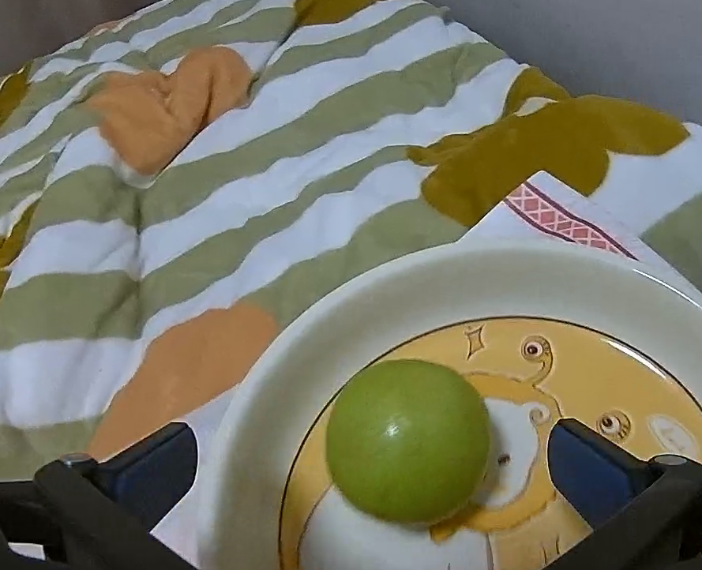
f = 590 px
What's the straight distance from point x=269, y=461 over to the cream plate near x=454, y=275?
96 mm

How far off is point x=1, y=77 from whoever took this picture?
932 mm

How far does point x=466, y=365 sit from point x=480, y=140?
305 mm

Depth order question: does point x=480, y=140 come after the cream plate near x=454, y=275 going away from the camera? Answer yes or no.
yes

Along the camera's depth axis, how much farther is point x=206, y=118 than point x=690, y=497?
607 mm

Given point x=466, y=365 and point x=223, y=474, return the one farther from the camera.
point x=466, y=365

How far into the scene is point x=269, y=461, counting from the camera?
193 mm

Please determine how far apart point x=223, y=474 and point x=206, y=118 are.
591 mm

